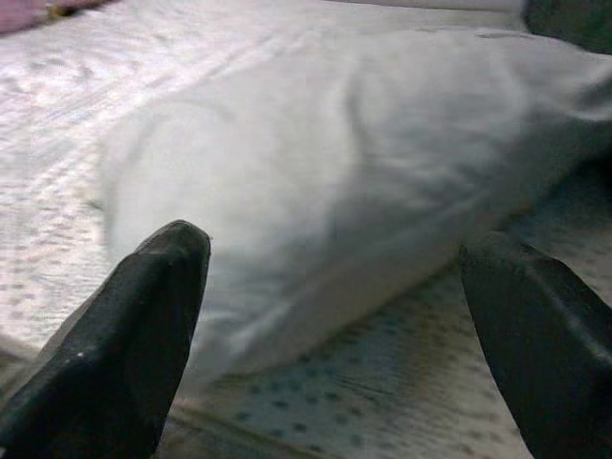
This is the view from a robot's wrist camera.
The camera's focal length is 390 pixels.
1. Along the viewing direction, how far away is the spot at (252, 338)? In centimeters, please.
20.8
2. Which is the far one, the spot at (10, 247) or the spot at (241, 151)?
spot at (10, 247)
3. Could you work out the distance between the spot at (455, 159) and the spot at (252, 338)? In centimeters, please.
19.9
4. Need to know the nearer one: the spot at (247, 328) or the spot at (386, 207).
spot at (247, 328)
